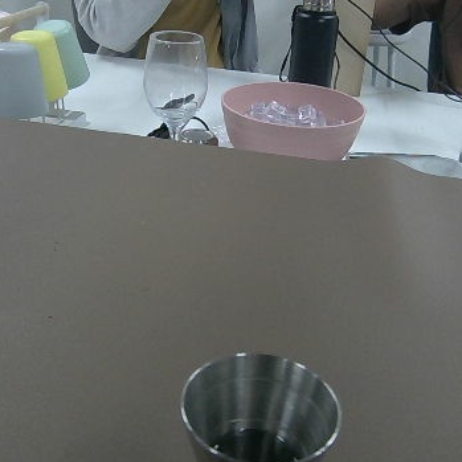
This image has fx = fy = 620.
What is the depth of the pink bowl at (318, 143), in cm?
78.5
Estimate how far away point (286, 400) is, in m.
0.20
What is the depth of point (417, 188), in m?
0.60
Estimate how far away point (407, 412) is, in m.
0.34
